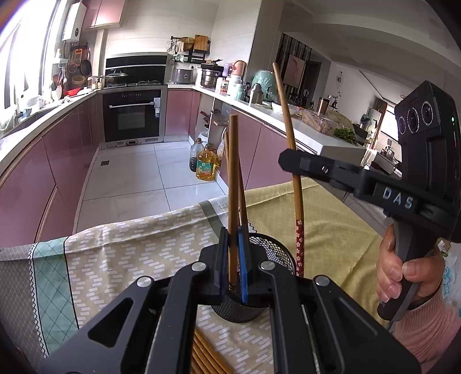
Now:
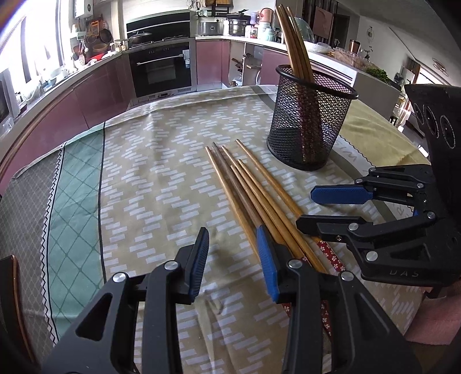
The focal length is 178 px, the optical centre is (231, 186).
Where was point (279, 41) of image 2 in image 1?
[248, 100]
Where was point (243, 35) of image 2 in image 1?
[213, 87]
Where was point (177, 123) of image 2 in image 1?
[128, 263]
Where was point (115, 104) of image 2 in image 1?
[83, 149]
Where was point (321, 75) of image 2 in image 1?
[267, 240]
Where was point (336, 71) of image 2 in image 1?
[301, 142]
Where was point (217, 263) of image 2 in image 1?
out of view
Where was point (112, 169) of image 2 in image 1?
[82, 307]
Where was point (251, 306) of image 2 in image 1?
out of view
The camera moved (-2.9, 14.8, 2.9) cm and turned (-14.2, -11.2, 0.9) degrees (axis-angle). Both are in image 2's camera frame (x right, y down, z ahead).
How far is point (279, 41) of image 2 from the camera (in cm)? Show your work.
Same point in image 1: (248, 100)
Lens distortion: too large to triangulate
Depth by eye ≈ 96.6 cm
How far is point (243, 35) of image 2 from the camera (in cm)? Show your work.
Same point in image 1: (213, 87)
Lens distortion: too large to triangulate
Depth by eye ≈ 143.7 cm
